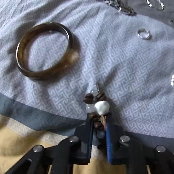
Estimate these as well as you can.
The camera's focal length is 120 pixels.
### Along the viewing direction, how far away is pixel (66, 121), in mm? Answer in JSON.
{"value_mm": 113}

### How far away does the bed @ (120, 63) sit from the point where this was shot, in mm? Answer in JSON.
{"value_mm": 127}

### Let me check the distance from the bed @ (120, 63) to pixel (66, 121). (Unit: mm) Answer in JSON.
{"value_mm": 85}

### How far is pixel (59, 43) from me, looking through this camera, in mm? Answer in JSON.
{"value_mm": 131}

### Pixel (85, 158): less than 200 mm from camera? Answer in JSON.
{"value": true}

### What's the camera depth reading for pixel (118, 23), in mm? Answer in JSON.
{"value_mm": 142}

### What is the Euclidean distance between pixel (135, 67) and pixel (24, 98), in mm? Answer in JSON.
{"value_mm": 130}

